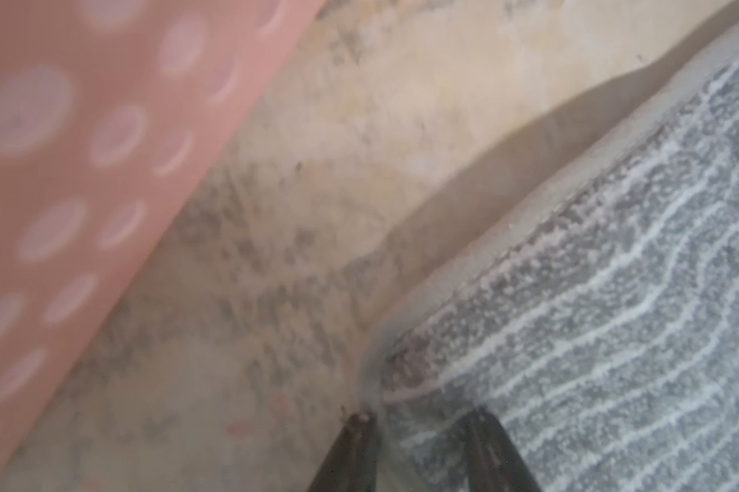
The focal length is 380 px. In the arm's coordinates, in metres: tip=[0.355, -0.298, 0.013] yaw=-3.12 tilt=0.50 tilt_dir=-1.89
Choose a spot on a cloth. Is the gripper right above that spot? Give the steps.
Cloth: pixel (735, 291)
Where the gripper would land: (404, 411)
Error right in the picture ≈ 0.087 m
Error up in the picture ≈ 0.027 m
Picture right, in the arm's axes = (cos(yaw), sin(yaw)) = (cos(-3.12), sin(-3.12)) = (-1.000, -0.022)
Picture up, in the arm's axes = (-sin(yaw), cos(yaw)) = (0.022, -1.000)
Move = error right × picture right + error up × picture up = 0.087 × (-1.000, -0.022) + 0.027 × (0.022, -1.000) = (-0.086, -0.029) m
Goal = tip + move = (0.355, -0.298) + (-0.086, -0.029) = (0.269, -0.327) m
Distance to move = √((-0.086)² + (-0.029)²) = 0.091 m
Lined up (within 0.02 m)? 0.091 ≥ 0.02, so no
